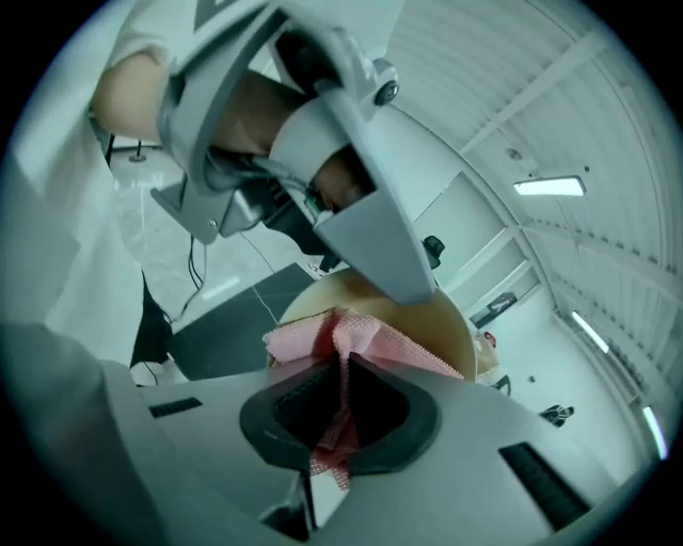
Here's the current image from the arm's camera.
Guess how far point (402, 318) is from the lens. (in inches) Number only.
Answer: 5.4
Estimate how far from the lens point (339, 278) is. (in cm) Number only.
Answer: 13.3
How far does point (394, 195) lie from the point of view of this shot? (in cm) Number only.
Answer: 5.8
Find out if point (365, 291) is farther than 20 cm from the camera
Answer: No
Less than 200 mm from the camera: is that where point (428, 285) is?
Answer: Yes
